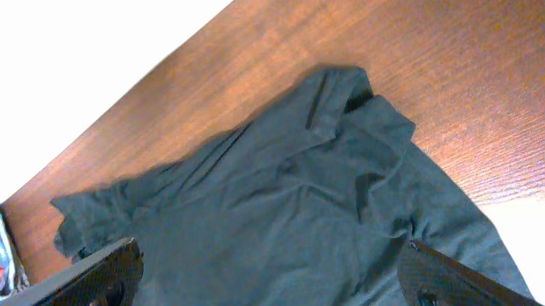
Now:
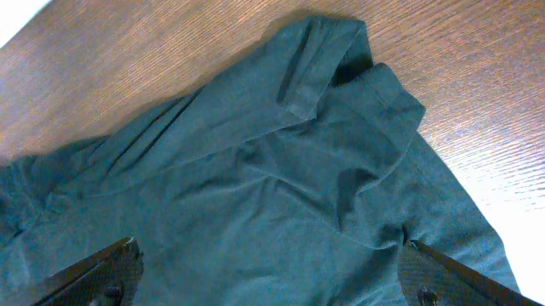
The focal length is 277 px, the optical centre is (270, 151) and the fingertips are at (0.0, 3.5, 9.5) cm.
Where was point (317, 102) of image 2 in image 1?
[335, 126]
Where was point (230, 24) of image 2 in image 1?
[271, 77]
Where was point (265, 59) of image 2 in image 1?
[296, 99]
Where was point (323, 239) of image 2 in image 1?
[347, 233]
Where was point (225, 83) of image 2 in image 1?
[267, 117]
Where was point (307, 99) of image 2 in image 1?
[327, 124]
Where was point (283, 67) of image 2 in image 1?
[308, 103]
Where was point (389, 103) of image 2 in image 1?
[387, 121]
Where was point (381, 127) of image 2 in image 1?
[383, 140]
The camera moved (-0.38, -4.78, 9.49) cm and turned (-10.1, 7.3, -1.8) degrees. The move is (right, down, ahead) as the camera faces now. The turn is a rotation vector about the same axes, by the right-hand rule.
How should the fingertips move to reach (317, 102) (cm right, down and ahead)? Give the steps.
Match in image 1: (335, 126)
Lens distortion: small
Without the rotation = (335, 126) rotated by (10.1, -7.3, 1.8) degrees = (302, 78)
Disparity in y = 78 − 102 = -24 px
Pixels from centre = 78 − 151 = -73 px
Depth = (focal length × move down − pixels from centre × move ahead) ÷ disparity = (277 × (-4.78) − (-73) × 9.49) ÷ (-24) = (-1324.06 − (-692.77)) ÷ (-24) = -631.29 ÷ (-24) = 26.3 cm
Right of the camera = (x − centre x) × depth ÷ focal length = (317 − 270) × 26.3 ÷ 277 = 4.5 cm
Down from the camera = (y − centre y) × depth ÷ focal length = (102 − 151) × 26.3 ÷ 277 = -4.7 cm
From the fingertips = (right, down, depth) − fingertips = (4.5, -4.7, 26.3) − (0.0, 3.5, 9.5) = (4.5, -8.2, 16.8) cm
Between the fingers? no
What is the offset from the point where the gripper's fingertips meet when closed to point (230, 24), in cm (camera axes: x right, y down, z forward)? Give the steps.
Match in image 1: (271, 77)
Lens distortion: small
Without the rotation = (271, 77) rotated by (10.1, -7.3, 1.8) degrees = (238, 20)
Disparity in x = 238 − 230 = 8 px, too small to triangulate
Depth ≈ 28.0 cm
Right of the camera ≈ -4.0 cm
Down from the camera ≈ -13.0 cm
From the fingertips = (right, down, depth) − fingertips = (-4.0, -13.0, 28.0) − (0.0, 3.5, 9.5) = (-4.0, -16.5, 18.5) cm
Between the fingers? no
